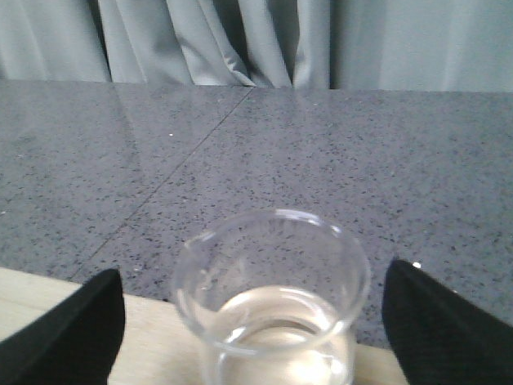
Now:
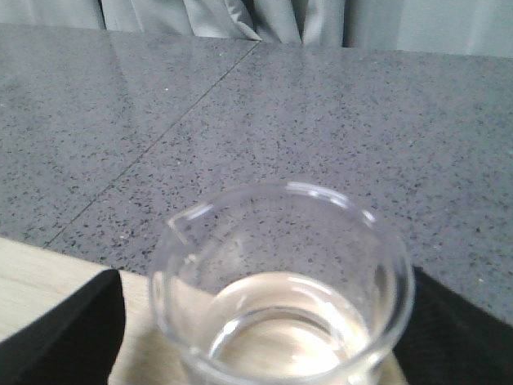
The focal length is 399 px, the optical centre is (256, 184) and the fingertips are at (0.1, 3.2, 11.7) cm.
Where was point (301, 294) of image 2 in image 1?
[291, 302]
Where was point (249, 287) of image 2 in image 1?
[251, 298]
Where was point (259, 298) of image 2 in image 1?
[259, 309]
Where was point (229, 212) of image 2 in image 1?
[231, 236]
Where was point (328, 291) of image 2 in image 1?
[311, 295]
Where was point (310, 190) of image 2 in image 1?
[293, 215]
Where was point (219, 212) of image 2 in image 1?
[223, 236]
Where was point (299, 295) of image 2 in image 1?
[290, 304]
